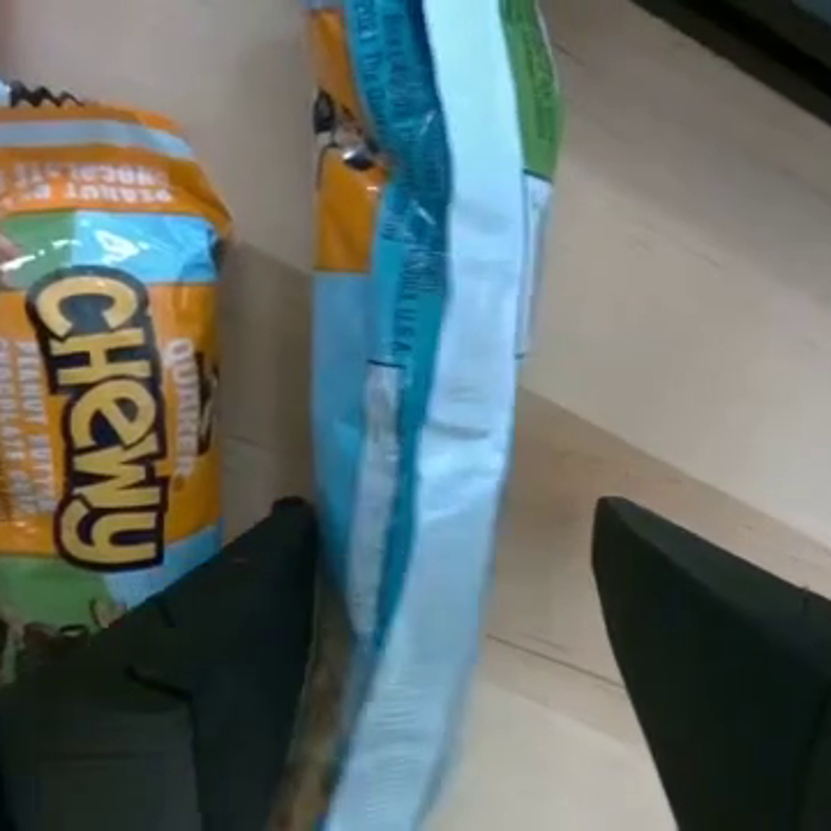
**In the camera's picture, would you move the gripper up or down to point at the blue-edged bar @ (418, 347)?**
Up.

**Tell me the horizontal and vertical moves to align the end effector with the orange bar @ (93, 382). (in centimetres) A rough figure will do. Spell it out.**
Five centimetres to the left and three centimetres up.

